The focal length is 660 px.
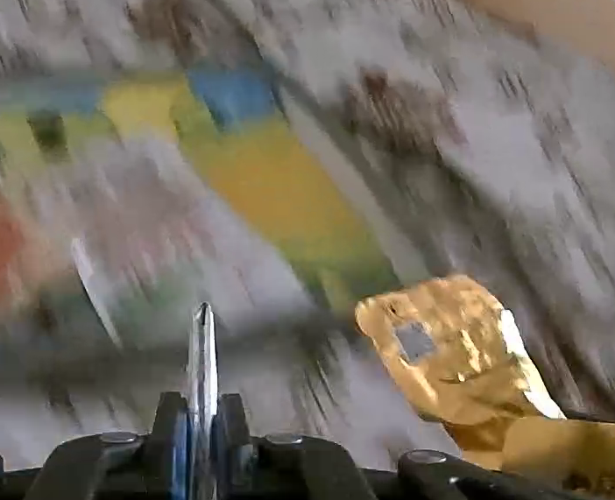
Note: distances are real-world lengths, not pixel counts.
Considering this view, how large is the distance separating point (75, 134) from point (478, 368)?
320 millimetres

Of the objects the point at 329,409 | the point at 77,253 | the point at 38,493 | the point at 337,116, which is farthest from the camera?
the point at 337,116

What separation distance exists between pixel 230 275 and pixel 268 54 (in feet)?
0.896

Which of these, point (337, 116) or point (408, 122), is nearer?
point (408, 122)

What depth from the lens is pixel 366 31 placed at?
0.544 m

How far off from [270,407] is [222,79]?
0.960ft

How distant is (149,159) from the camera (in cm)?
39.6

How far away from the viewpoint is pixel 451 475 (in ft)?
0.293

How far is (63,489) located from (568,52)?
0.531 meters

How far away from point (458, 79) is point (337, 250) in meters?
0.213

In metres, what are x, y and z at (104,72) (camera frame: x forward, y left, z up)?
(0.461, 0.149, 0.134)

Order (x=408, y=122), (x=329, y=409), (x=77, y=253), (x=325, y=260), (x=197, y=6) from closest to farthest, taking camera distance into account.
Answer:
(x=329, y=409), (x=77, y=253), (x=325, y=260), (x=408, y=122), (x=197, y=6)

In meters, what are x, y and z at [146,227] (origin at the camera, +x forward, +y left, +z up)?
(0.351, 0.088, 0.013)

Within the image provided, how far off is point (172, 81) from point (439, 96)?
0.656ft

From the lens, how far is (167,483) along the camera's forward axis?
92 millimetres

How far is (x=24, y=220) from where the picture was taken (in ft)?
0.993

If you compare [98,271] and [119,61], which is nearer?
[98,271]

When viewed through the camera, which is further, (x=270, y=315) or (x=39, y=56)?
(x=39, y=56)

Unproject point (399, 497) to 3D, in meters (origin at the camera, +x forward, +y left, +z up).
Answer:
(0.091, -0.014, -0.036)

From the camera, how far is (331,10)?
1.835 feet

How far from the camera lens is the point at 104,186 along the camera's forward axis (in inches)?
14.80

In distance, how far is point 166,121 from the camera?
0.452 meters

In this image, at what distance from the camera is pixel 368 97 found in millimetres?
496
